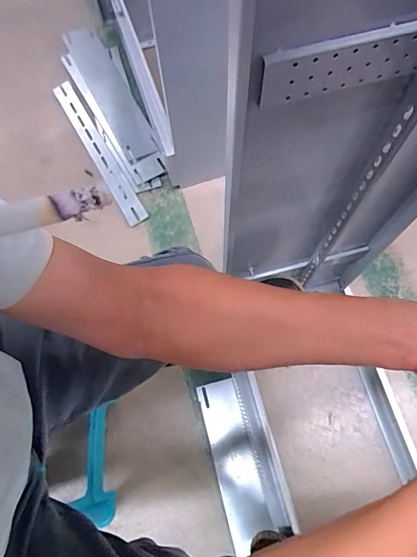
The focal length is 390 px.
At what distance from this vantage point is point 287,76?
37.7 cm

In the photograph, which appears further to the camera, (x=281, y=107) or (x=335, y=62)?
(x=281, y=107)

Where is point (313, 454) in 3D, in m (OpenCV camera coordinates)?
(0.281, 0.470, 1.036)

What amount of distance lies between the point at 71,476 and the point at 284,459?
557 millimetres

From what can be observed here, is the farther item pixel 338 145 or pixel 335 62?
pixel 338 145

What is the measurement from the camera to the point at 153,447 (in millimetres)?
1053

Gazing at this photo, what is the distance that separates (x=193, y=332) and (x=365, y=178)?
0.384 metres

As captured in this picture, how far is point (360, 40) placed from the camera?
362mm

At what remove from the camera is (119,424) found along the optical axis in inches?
42.22

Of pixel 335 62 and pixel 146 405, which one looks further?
pixel 146 405

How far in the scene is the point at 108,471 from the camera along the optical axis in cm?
102.8

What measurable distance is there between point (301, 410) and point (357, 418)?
152 mm

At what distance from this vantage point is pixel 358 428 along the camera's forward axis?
1.052 meters

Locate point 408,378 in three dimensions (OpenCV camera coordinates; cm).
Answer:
(56.2, 28.0, 108.7)

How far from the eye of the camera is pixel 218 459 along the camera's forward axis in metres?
1.020

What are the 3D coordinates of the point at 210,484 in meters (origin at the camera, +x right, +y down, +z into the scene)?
(0.006, 0.538, 1.013)

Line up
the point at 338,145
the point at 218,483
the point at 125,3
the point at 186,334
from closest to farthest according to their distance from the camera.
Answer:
the point at 186,334 < the point at 338,145 < the point at 218,483 < the point at 125,3

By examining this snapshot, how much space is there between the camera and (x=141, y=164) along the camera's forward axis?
1.333 metres

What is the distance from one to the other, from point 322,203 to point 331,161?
0.120 metres

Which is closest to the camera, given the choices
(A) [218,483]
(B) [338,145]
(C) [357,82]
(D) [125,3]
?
(C) [357,82]

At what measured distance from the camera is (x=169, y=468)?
1035mm

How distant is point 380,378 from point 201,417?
20.02 inches

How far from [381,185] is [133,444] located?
0.887m
